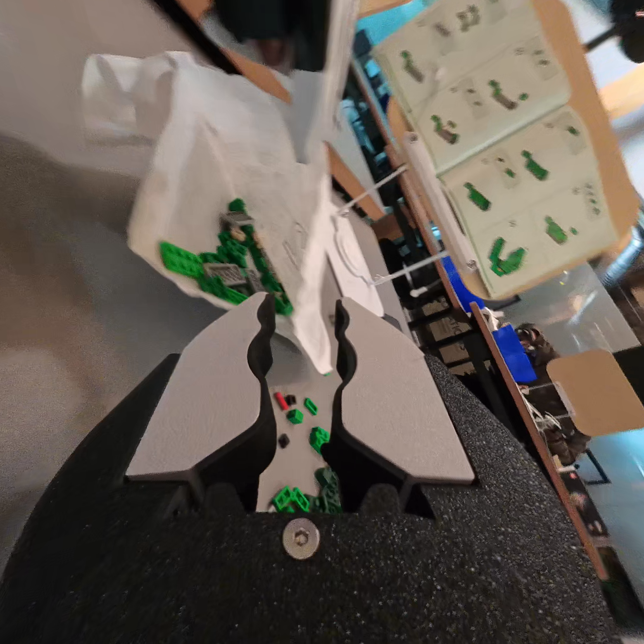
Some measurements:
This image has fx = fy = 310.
<question>i need the depth for the spot at pixel (171, 474)</question>
<answer>The depth is 0.060 metres.</answer>
<question>i need the depth for the spot at pixel (314, 237)</question>
<answer>The depth is 0.203 metres.</answer>
<question>i need the depth for the spot at pixel (61, 256)</question>
<answer>The depth is 0.151 metres.</answer>
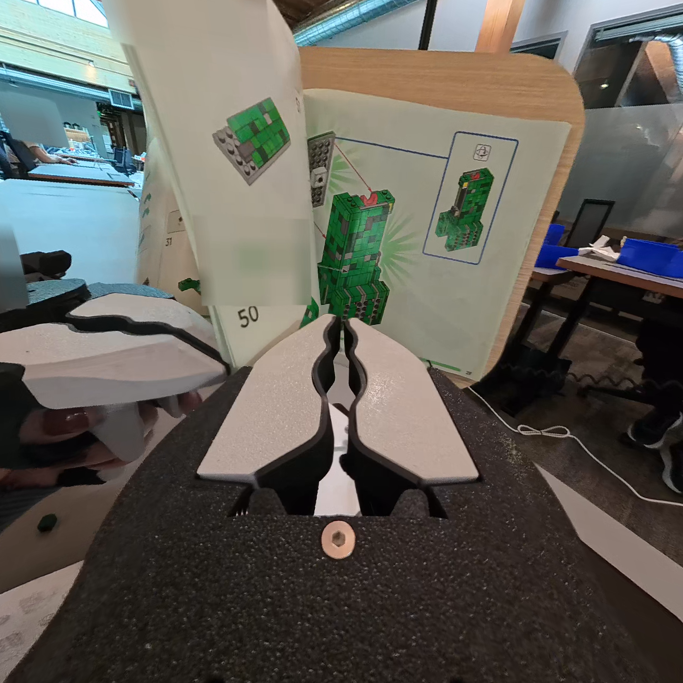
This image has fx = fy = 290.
<question>i need the depth for the spot at pixel (34, 3)</question>
<answer>The depth is 3.796 metres.</answer>
<question>i need the depth for the spot at pixel (627, 57)</question>
<answer>The depth is 2.446 metres.</answer>
<question>i need the depth for the spot at pixel (345, 230)</question>
<answer>The depth is 0.222 metres.</answer>
